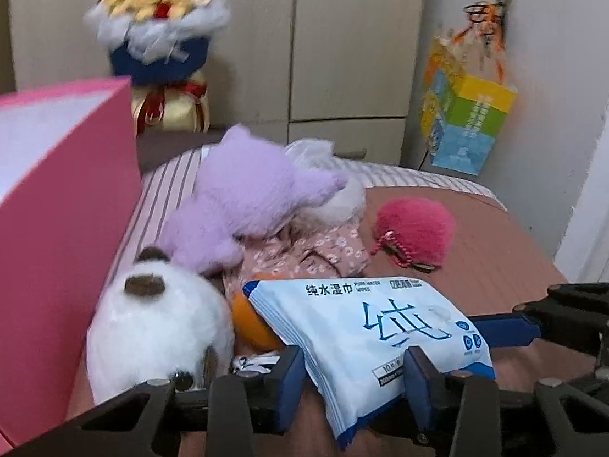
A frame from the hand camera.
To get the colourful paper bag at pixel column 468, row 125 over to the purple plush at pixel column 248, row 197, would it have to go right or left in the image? left
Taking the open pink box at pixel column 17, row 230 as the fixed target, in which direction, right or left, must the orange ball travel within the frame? left
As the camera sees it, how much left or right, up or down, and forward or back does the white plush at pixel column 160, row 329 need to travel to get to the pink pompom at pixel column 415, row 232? right: 118 millimeters; up: 46 millimeters; forward: 143 millimeters
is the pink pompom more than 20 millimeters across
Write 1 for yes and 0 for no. 1
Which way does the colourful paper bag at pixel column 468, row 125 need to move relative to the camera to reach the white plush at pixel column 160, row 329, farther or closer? closer
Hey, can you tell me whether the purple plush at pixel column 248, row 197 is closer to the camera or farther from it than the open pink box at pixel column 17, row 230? farther
